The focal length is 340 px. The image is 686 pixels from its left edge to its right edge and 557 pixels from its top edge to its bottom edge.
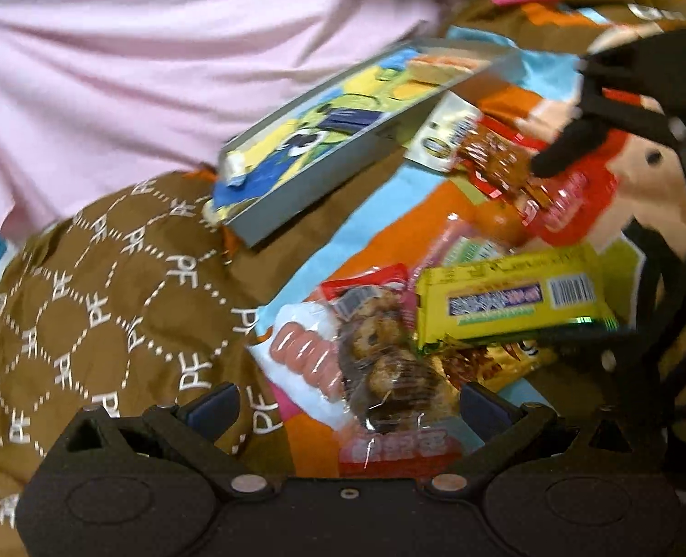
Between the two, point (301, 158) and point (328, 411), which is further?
point (301, 158)

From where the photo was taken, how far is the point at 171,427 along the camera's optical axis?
76 millimetres

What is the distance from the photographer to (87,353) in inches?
9.55

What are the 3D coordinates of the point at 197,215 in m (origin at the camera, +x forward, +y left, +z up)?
(0.342, 0.156, 0.070)

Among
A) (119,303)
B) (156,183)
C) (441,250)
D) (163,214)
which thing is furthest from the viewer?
(156,183)

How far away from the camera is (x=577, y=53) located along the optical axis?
23.0cm

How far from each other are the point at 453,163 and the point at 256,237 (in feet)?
0.609

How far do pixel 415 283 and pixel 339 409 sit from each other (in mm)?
92

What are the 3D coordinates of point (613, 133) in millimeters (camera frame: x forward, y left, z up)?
(198, -221, 126)

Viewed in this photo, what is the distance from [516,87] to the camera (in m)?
0.278

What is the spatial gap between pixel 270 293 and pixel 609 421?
274mm

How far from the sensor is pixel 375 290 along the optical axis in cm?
20.2

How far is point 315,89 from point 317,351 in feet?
1.361

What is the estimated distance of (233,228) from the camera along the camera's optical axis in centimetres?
29.4

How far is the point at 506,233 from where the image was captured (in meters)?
0.204

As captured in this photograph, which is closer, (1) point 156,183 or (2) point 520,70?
(2) point 520,70

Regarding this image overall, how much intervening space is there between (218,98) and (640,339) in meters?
0.537

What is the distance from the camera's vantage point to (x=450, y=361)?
175 mm

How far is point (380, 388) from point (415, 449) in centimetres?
3.5

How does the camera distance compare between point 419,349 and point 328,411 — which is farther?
point 328,411

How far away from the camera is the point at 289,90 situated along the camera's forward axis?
1.493ft

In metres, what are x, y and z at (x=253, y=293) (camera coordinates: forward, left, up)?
(0.308, 0.082, -0.013)

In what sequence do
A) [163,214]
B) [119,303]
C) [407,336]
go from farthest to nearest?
[163,214] → [119,303] → [407,336]
